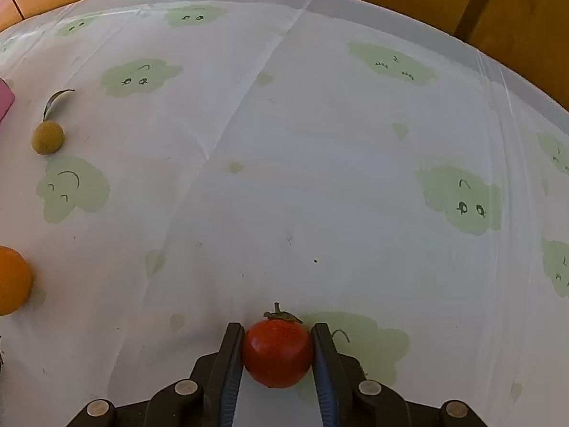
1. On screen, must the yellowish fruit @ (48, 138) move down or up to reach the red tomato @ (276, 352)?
down
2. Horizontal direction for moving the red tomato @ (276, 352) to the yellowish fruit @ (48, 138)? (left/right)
left
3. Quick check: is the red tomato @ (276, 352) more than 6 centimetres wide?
no
